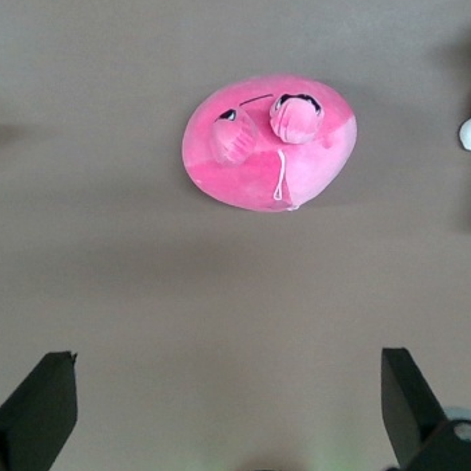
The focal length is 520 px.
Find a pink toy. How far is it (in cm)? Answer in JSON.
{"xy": [270, 140], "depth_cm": 49.4}
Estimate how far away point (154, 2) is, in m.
0.622
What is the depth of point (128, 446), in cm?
71.6
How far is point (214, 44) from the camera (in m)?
0.627
